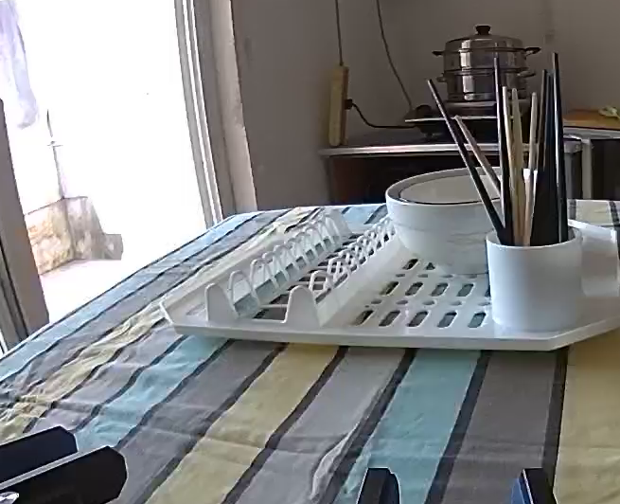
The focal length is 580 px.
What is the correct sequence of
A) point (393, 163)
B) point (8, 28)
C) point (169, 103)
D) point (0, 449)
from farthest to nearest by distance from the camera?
point (8, 28) > point (393, 163) > point (169, 103) > point (0, 449)

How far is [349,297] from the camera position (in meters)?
0.490

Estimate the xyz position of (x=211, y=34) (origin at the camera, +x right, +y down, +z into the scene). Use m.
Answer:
(-0.273, -0.558, 1.423)

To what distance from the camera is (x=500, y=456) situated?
26.9cm

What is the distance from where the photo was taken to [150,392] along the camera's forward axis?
40.6cm

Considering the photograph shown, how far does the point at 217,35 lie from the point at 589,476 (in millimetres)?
1404

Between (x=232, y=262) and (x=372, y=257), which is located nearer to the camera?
(x=372, y=257)

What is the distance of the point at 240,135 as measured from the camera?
1473 mm

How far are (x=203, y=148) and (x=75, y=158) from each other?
226.4 centimetres

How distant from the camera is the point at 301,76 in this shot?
1576 mm

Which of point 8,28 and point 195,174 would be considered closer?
point 195,174

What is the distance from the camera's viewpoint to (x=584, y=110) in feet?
4.683

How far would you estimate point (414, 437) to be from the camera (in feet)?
0.979

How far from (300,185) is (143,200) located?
5.509ft

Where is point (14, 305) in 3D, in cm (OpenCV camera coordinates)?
(-63.0, 8.6, 111.5)

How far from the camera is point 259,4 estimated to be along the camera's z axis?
1437 millimetres

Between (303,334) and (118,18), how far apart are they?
292.0cm

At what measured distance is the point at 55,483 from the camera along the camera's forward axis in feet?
0.502

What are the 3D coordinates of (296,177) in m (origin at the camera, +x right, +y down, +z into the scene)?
(-0.041, -0.205, 1.611)

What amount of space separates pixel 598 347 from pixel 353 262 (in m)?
0.269

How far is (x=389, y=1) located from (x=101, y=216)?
2.214 m

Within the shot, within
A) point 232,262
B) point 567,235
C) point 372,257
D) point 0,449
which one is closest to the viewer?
point 0,449

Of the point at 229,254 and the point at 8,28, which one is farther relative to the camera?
the point at 8,28
